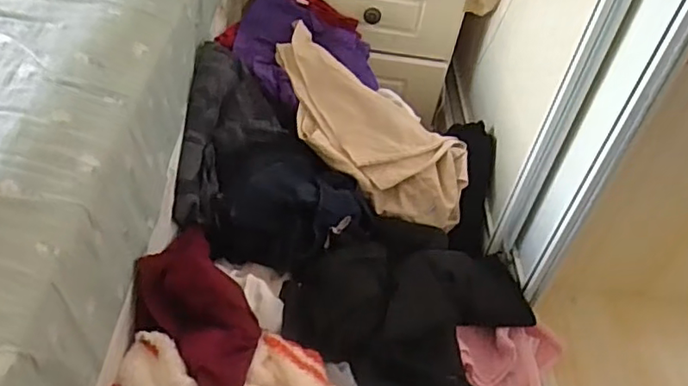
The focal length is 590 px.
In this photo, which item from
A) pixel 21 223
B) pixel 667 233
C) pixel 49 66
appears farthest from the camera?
pixel 667 233

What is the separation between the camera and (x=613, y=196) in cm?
96.9

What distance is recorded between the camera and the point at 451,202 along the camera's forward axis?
1046 mm

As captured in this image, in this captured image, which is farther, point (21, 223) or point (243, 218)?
point (243, 218)

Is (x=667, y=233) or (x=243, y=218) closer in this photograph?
(x=243, y=218)

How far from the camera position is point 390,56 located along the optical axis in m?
1.26

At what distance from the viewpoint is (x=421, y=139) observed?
1.06 metres

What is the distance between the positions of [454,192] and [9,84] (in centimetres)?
70.1

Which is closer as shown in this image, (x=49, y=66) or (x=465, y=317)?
(x=49, y=66)

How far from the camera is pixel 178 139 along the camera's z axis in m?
0.89

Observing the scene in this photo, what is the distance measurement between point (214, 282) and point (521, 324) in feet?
1.64

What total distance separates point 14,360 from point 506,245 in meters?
0.78

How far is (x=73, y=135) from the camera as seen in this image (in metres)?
0.61

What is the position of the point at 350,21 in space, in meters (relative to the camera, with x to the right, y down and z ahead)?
(0.013, -0.344, 1.195)

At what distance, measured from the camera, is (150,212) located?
2.440 ft

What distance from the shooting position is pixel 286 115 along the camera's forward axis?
3.327ft

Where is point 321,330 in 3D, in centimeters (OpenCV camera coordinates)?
(-2.8, 16.6, 71.7)

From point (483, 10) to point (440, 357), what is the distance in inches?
30.71

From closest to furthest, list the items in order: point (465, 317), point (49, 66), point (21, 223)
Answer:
point (21, 223) → point (49, 66) → point (465, 317)

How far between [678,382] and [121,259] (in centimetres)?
89.5

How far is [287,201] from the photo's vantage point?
0.92 meters

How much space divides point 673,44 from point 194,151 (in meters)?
0.65

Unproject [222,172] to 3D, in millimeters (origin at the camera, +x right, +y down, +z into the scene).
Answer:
(-189, -32, 925)
